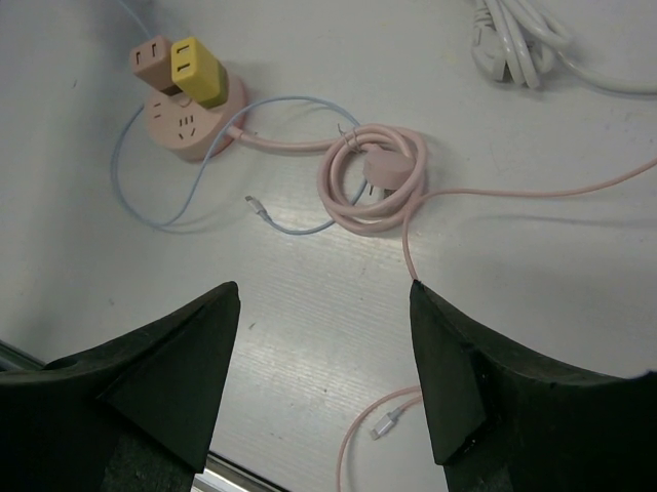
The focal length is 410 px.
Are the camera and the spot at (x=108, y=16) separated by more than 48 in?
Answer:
no
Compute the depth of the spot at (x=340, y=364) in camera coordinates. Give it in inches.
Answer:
approximately 12.5 in
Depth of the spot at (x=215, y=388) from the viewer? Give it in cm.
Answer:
approximately 12.3 cm
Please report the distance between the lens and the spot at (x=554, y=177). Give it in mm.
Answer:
approximately 291 mm
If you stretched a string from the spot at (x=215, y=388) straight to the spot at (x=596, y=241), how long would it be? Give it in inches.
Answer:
approximately 10.5 in
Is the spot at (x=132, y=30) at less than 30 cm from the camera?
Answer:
no
